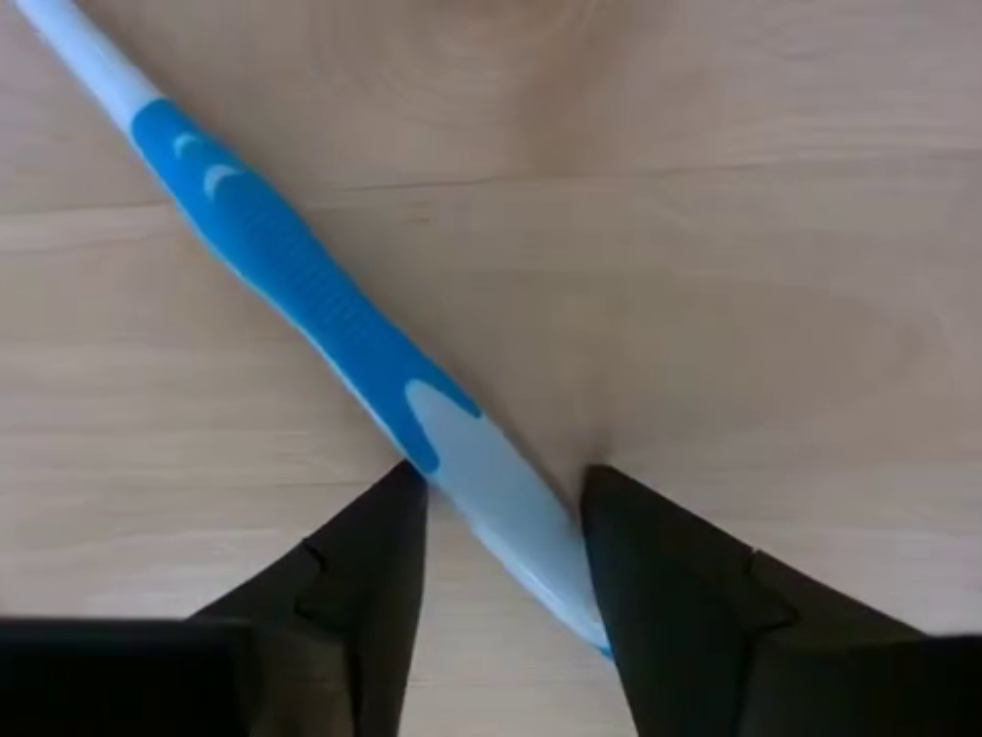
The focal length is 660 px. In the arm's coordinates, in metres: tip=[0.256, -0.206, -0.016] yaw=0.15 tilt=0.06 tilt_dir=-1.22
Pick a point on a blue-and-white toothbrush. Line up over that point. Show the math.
Blue-and-white toothbrush: at (430, 418)
Spot straight below the gripper: (505, 490)
Offset right in the picture ≈ -0.012 m
Offset up in the picture ≈ 0.020 m
Picture right, in the arm's axes = (cos(yaw), sin(yaw)) = (cos(0.15), sin(0.15)) = (0.989, 0.149)
Picture up, in the arm's axes = (-sin(yaw), cos(yaw)) = (-0.149, 0.989)
Move = offset right × picture right + offset up × picture up = -0.012 × (0.989, 0.149) + 0.020 × (-0.149, 0.989) = (-0.015, 0.018) m
Goal = tip + move = (0.256, -0.206) + (-0.015, 0.018) = (0.241, -0.188) m
Distance to move = √((-0.015)² + 0.018²) = 0.023 m
Lined up already (within 0.02 m)? 0.023 ≥ 0.02, so no
